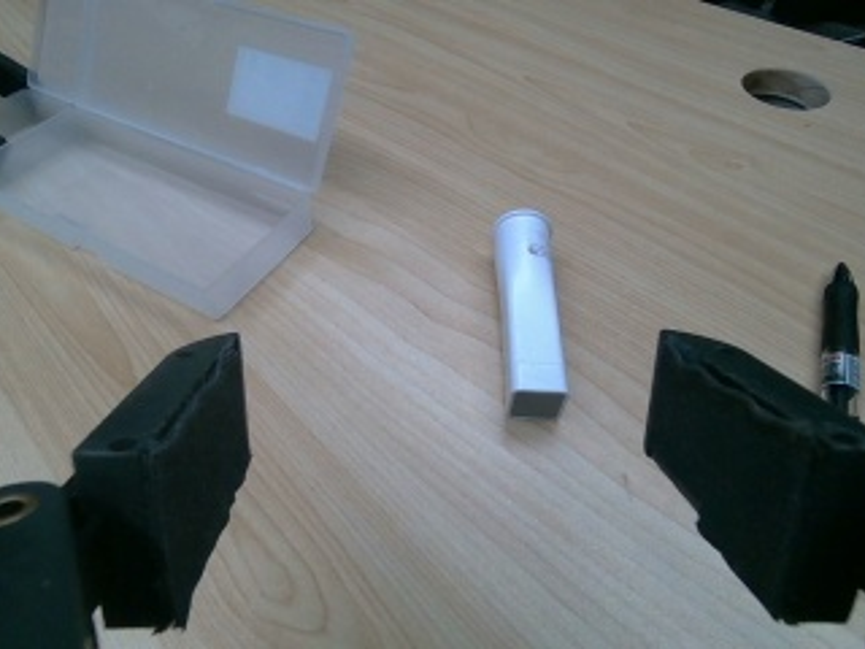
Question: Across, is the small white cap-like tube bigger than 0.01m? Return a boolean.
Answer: true

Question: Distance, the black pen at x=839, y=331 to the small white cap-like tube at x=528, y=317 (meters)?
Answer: 0.122m

